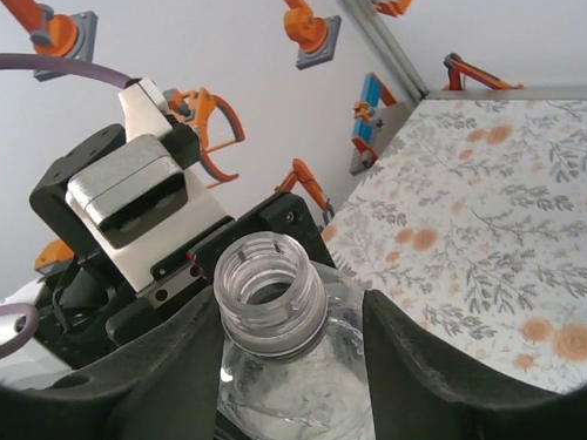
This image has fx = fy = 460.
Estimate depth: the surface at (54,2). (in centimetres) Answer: 64.9 cm
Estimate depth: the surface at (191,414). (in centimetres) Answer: 9.7 cm
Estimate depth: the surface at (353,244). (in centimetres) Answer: 78.1 cm
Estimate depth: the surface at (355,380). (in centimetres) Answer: 16.6 cm
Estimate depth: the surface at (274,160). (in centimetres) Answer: 86.4 cm
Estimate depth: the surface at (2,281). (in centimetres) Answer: 69.4 cm
